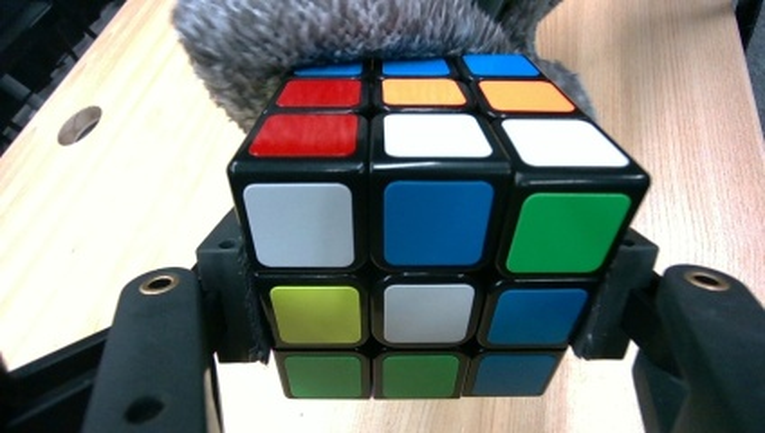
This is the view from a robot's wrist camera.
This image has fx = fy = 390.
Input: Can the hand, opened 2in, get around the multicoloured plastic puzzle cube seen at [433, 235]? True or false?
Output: false
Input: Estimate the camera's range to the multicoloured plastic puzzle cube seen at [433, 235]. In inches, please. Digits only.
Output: 3
